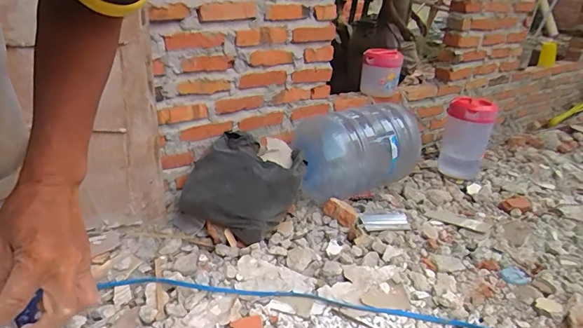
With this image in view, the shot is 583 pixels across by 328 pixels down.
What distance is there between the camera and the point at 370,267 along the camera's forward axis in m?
0.967

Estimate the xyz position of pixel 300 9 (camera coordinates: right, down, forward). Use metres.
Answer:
(0.026, -0.462, 1.213)

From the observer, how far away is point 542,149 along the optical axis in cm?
169.4

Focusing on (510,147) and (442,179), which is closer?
(442,179)

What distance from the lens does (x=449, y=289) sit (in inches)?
35.15

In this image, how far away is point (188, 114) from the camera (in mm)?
1103

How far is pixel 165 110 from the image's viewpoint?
1.063 meters

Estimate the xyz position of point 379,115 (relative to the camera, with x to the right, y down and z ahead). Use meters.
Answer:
(0.276, -0.151, 1.276)

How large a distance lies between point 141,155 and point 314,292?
55.1 cm

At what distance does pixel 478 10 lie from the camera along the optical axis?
1.887 m

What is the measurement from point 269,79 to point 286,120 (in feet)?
0.545

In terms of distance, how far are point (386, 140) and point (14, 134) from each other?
1001mm

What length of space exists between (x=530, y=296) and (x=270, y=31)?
922mm

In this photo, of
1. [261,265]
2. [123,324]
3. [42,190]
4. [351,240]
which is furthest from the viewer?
[351,240]

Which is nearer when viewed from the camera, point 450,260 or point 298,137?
point 450,260

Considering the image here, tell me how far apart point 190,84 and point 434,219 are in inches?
30.83

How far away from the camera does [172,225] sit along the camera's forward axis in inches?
45.46

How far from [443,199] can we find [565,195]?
399 mm

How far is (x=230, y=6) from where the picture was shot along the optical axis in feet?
3.528

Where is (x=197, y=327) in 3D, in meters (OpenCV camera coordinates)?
(-0.188, 0.327, 0.811)

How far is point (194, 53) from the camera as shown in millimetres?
1063

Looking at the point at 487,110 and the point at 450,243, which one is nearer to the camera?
the point at 450,243

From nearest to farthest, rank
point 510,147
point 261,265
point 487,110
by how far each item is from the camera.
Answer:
point 261,265 → point 487,110 → point 510,147
